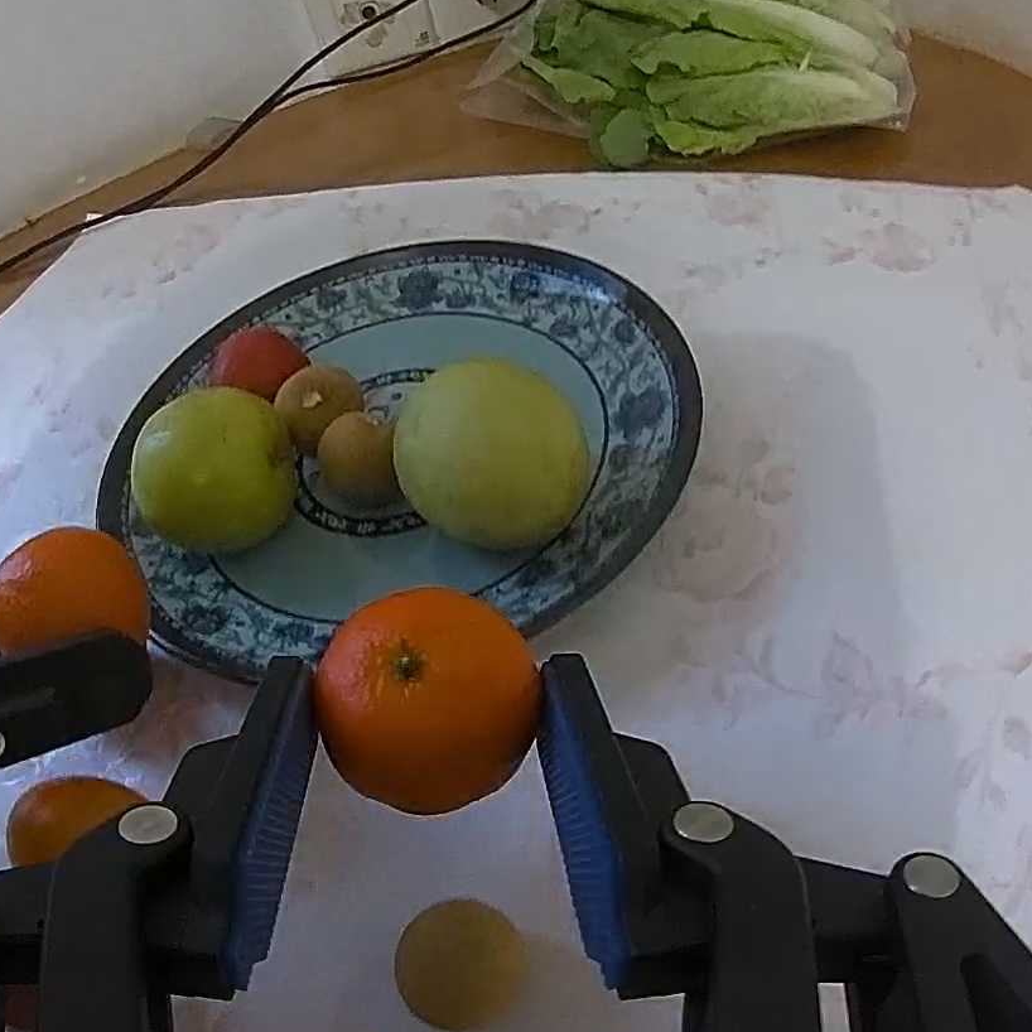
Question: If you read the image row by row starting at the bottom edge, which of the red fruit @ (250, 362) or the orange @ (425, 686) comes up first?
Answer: The orange.

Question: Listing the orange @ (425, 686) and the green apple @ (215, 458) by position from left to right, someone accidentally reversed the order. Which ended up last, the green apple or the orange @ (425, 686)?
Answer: The green apple.

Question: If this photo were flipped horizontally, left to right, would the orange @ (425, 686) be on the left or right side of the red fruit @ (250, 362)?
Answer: Left.

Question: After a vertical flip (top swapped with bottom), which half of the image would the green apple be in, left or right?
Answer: Left.

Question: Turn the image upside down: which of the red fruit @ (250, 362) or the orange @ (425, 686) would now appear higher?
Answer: The orange.

